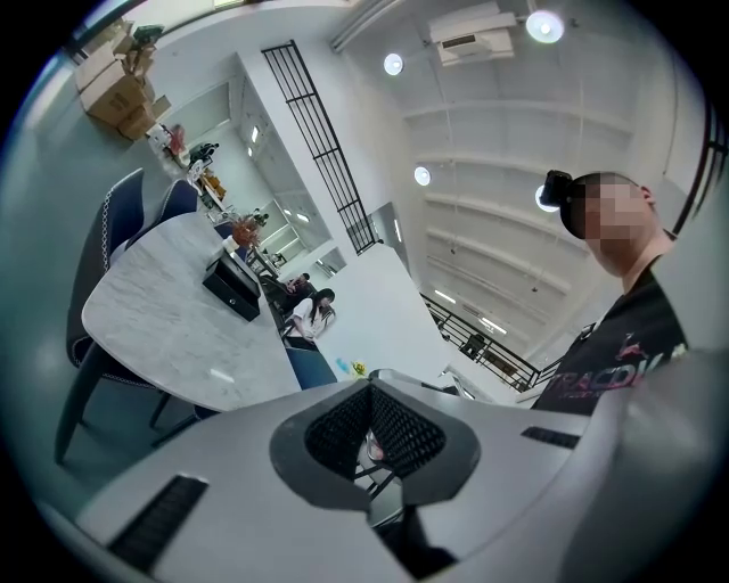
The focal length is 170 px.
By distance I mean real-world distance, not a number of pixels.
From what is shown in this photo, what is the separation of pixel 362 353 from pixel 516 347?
5.97 metres

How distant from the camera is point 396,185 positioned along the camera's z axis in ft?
15.10

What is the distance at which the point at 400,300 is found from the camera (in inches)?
139.15

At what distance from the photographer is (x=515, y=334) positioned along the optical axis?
513.7 cm

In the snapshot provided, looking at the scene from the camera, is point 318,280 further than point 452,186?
Yes

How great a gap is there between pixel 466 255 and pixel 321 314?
17.447 feet

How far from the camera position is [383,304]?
3.51 metres

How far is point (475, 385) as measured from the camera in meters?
3.26

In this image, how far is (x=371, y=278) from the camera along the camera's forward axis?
4045 millimetres

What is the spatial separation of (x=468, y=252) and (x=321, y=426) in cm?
636.9

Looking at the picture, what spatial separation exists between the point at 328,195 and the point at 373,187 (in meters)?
1.32

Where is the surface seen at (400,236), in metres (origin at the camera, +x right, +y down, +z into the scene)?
(1.152, -1.999, 5.819)

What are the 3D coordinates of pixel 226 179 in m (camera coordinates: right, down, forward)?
(-4.338, -3.505, 3.827)

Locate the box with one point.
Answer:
(231,287)

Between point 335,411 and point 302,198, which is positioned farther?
point 302,198

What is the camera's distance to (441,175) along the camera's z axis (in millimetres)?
4174

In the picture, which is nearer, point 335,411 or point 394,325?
point 335,411

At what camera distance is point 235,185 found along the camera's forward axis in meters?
4.08
